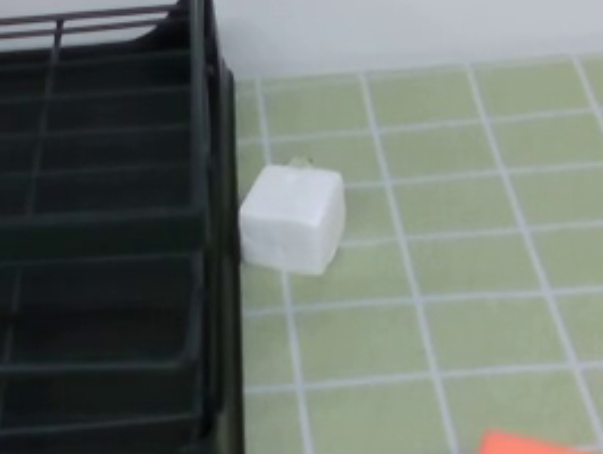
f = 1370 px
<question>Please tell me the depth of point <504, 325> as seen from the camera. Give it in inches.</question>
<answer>21.7in</answer>
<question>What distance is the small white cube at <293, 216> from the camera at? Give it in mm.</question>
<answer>567mm</answer>
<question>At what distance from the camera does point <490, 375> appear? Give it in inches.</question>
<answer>20.8in</answer>
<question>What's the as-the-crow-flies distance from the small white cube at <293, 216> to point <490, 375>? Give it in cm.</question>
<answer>10.4cm</answer>
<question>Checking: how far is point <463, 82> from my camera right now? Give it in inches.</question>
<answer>27.7in</answer>
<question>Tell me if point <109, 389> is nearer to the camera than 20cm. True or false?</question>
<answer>false</answer>
